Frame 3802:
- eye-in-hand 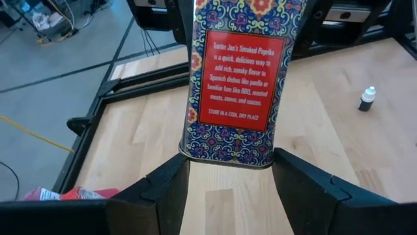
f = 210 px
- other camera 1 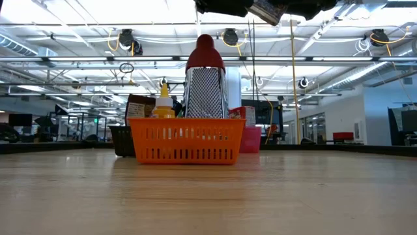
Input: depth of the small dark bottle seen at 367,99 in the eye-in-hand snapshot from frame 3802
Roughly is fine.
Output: 35 centimetres
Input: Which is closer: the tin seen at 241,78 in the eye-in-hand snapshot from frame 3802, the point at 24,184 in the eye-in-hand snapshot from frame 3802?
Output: The tin seen at 241,78 in the eye-in-hand snapshot from frame 3802
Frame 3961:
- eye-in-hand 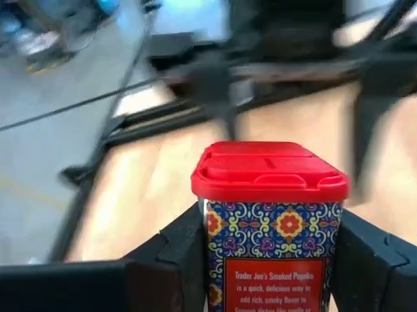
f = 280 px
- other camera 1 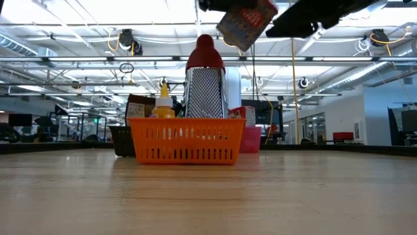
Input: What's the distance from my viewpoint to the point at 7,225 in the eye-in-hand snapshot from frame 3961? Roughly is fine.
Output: 212 centimetres
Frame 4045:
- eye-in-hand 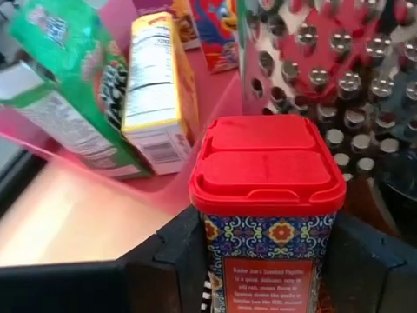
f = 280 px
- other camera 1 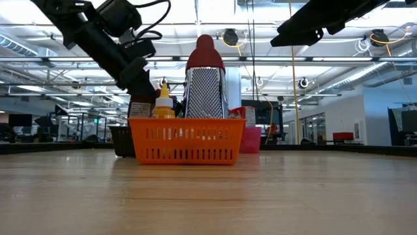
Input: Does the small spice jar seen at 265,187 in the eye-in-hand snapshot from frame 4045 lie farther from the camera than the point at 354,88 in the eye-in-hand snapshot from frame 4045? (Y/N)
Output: N
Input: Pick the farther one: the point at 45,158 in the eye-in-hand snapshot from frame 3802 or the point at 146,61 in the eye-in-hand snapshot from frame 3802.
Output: The point at 45,158 in the eye-in-hand snapshot from frame 3802
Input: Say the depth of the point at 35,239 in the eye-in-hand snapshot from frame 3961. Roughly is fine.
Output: 190 centimetres
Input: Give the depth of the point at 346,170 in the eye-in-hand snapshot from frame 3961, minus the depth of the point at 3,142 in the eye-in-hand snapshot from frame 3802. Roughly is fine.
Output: -186 centimetres
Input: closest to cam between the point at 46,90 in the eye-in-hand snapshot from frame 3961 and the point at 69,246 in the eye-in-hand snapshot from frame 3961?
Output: The point at 69,246 in the eye-in-hand snapshot from frame 3961
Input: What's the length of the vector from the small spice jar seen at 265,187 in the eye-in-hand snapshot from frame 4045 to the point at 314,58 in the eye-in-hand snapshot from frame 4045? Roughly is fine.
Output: 6 centimetres
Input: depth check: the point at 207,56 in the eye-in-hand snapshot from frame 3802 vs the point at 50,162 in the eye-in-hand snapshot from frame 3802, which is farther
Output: The point at 50,162 in the eye-in-hand snapshot from frame 3802
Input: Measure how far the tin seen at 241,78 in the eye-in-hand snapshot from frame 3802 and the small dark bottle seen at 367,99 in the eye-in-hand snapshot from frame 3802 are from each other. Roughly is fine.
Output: 36 centimetres
